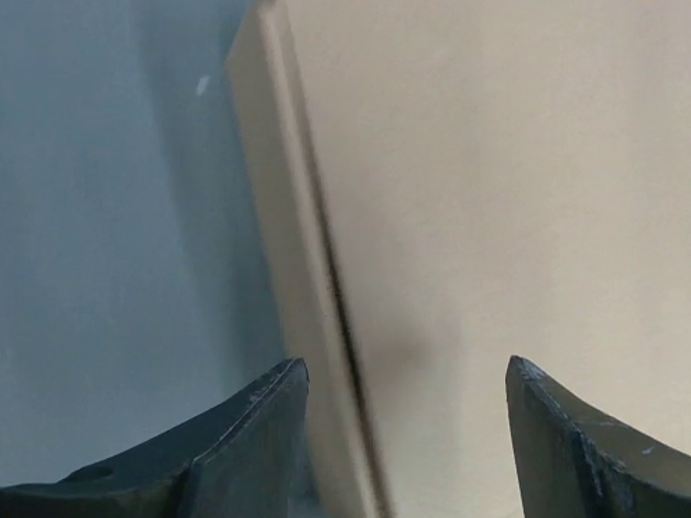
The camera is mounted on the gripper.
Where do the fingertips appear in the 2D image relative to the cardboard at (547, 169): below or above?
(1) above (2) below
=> (2) below
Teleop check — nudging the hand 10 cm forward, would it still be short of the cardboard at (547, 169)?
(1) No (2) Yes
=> (1) No
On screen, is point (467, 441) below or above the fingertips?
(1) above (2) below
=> (2) below
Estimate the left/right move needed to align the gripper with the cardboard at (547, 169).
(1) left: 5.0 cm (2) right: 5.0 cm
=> (2) right: 5.0 cm
